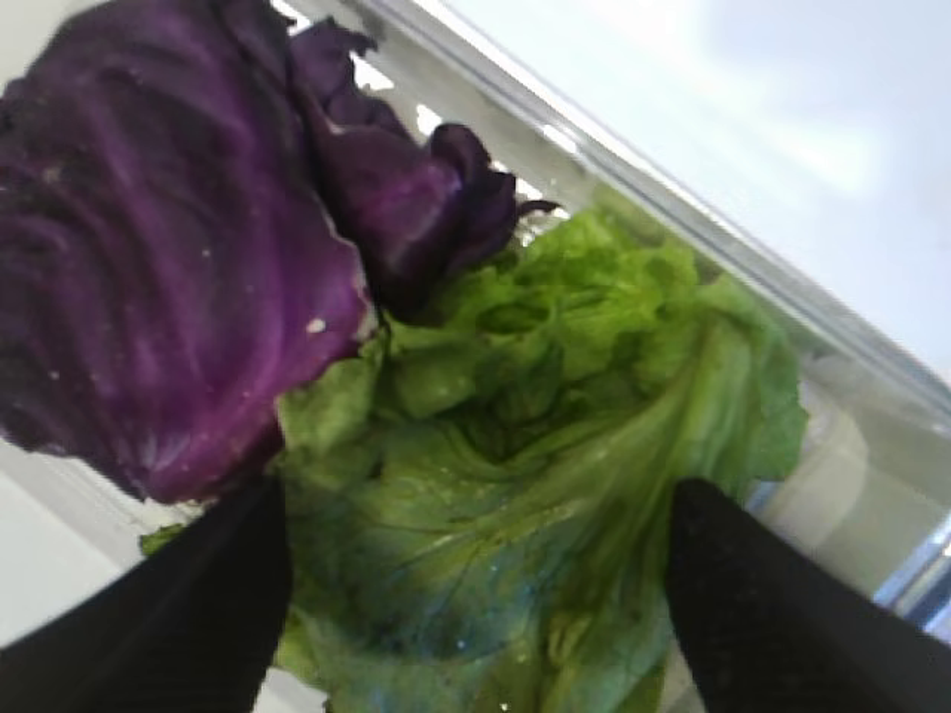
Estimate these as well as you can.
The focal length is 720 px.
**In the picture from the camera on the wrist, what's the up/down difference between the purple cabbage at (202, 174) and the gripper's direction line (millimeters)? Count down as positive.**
-54

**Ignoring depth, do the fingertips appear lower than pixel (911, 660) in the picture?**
no

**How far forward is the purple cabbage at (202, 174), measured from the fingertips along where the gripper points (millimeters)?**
29

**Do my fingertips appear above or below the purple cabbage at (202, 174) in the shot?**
below

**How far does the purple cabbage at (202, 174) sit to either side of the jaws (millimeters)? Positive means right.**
-47

